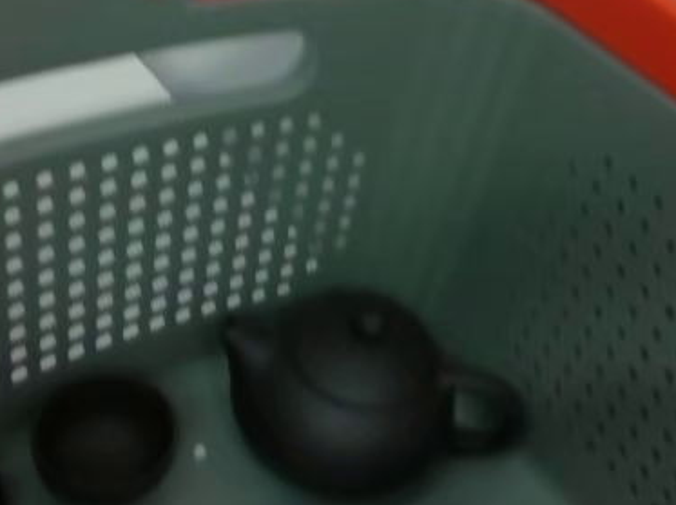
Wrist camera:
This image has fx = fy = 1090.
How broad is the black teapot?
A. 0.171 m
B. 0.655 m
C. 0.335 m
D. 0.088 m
D
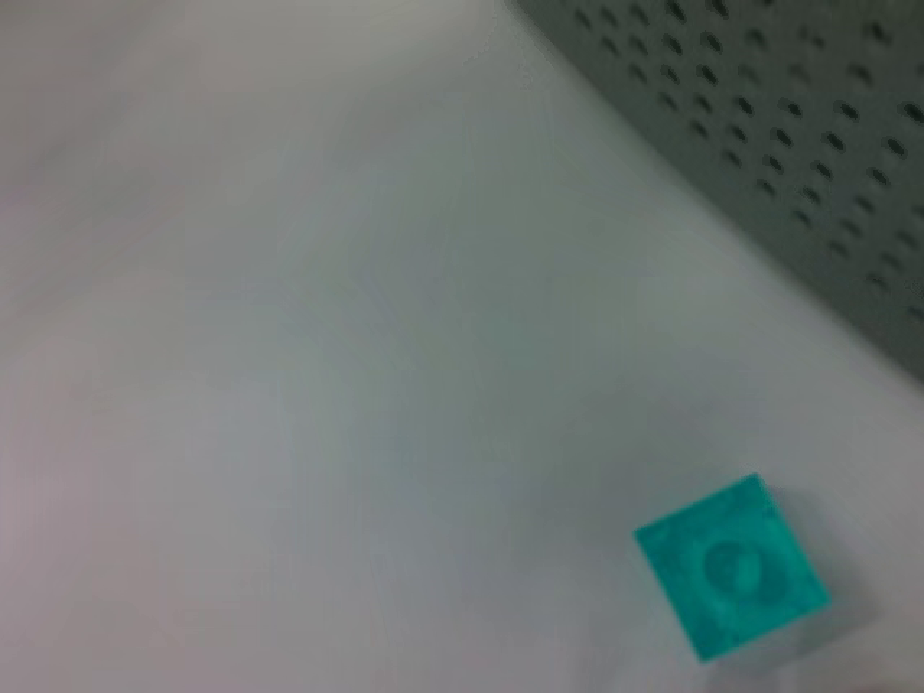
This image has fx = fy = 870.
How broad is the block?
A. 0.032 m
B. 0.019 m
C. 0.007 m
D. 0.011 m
A
